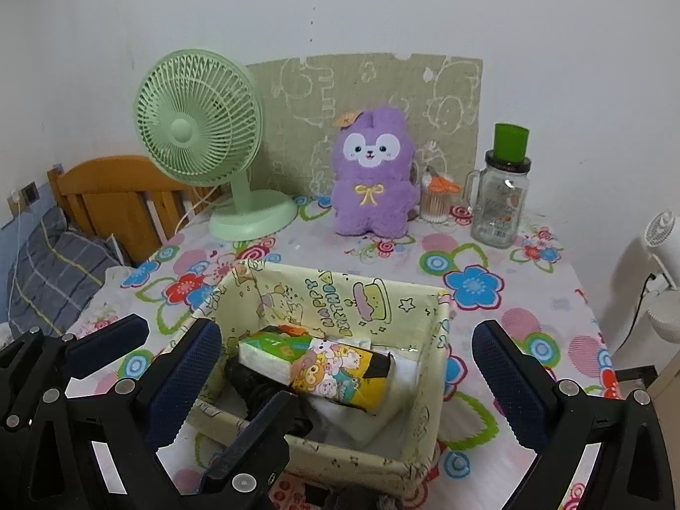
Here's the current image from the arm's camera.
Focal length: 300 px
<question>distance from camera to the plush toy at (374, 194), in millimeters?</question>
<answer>That's 454 mm.</answer>
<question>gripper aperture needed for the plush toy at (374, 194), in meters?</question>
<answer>About 0.120 m across.</answer>
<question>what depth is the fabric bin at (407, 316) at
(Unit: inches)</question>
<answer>The camera is 9.9 in from the fabric bin at (407, 316).</answer>
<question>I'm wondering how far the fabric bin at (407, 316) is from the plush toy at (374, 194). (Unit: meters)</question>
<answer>Approximately 0.242 m.</answer>
